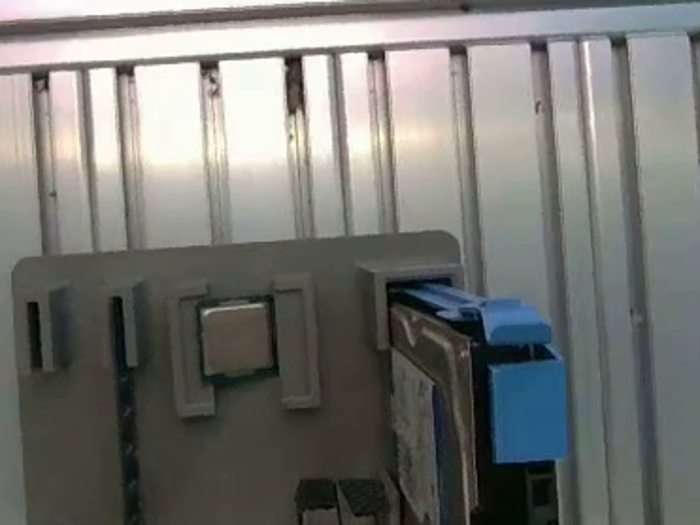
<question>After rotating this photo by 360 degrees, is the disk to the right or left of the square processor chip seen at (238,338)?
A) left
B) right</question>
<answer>B</answer>
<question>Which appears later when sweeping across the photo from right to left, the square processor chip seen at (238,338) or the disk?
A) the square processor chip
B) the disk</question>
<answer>A</answer>
